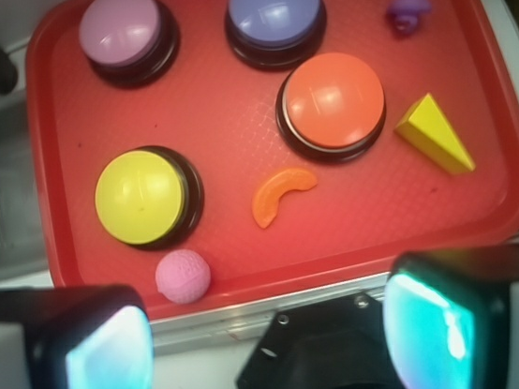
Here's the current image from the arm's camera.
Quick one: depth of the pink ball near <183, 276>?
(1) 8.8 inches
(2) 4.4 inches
1
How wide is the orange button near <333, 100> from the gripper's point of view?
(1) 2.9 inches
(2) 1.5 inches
1
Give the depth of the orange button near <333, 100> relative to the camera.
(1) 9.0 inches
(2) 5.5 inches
1
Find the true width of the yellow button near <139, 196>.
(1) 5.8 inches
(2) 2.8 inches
2
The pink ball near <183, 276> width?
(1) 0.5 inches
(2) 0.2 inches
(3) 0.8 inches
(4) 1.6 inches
4
